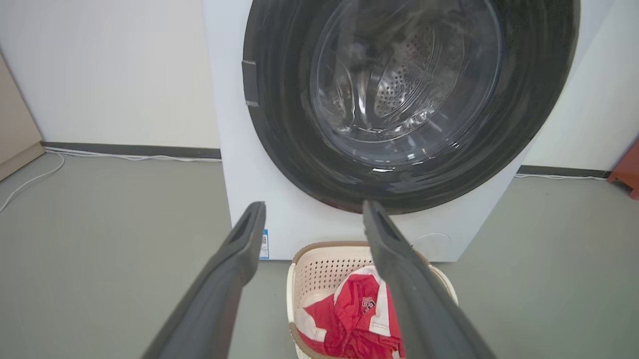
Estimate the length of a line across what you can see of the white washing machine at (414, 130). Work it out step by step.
Actual size ≈ 57.1 cm
Endpoints: (219, 130), (538, 130)
Apparent size = 538 - 219 = 319 px
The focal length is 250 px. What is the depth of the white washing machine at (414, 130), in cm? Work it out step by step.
Depth = focal length · actual size / apparent size = 250 · 57.1 / 319 = 44.7 cm
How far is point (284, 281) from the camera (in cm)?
64.0
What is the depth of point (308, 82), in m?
0.407
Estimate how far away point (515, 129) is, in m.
0.436
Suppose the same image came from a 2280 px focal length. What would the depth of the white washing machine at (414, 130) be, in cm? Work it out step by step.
Depth = focal length · actual size / apparent size = 2280 · 57.1 / 319 = 408.1 cm
